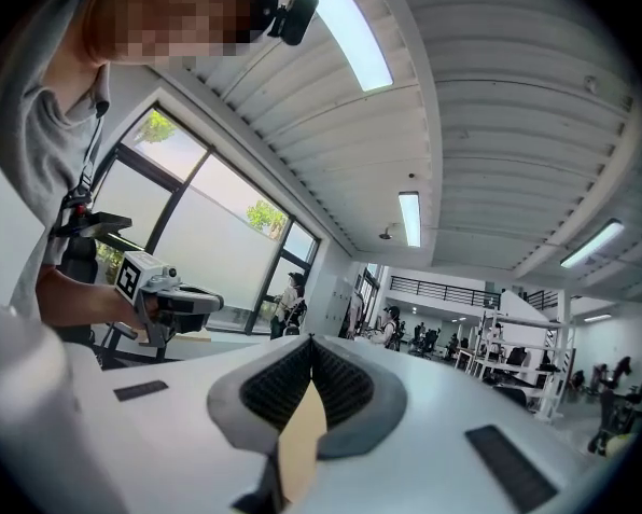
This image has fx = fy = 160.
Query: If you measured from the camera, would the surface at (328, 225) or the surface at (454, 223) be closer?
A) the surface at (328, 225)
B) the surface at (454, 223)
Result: B
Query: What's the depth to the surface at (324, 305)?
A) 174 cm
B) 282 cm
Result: B
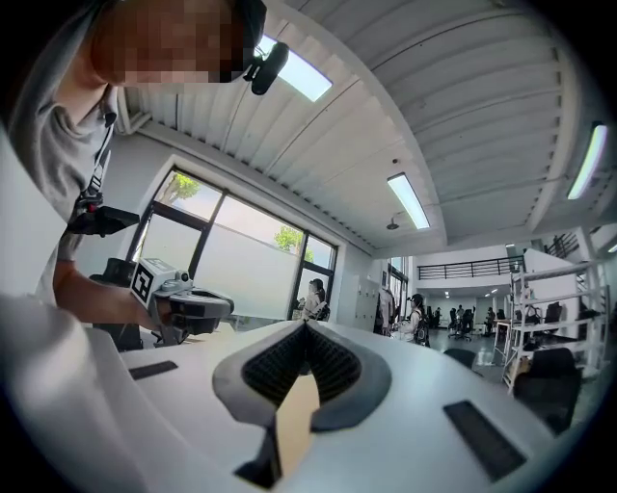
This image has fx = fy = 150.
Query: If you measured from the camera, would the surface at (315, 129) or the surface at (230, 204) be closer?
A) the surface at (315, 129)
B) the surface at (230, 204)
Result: A
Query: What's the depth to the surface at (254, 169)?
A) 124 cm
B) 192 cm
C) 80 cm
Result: B
